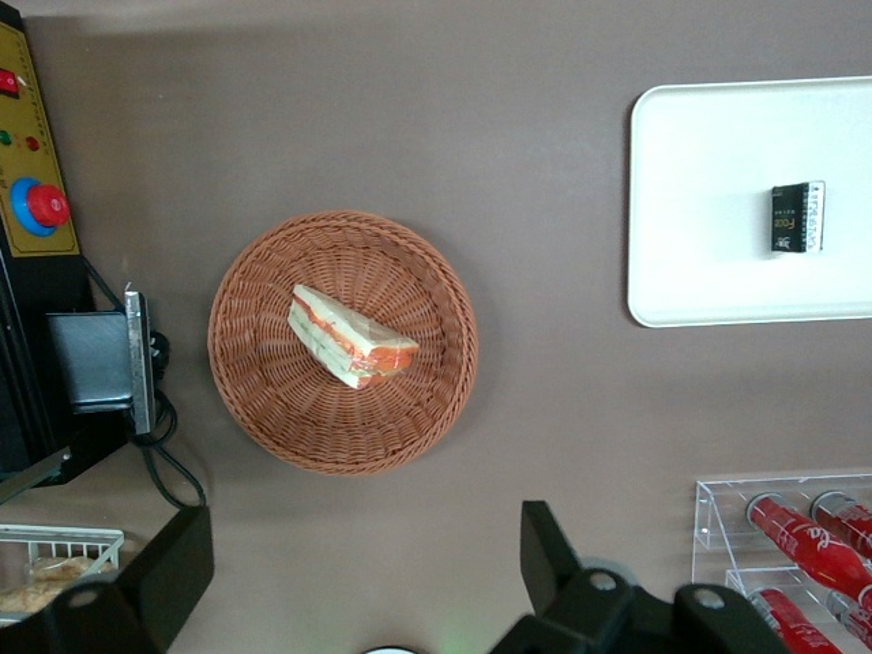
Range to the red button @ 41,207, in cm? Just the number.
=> 53.3
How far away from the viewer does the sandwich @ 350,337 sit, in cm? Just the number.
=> 51.3
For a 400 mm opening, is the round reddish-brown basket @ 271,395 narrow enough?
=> yep
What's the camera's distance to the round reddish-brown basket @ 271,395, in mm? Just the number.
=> 622
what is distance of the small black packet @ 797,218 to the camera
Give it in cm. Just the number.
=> 56.2
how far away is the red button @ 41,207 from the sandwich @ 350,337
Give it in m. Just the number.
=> 0.344
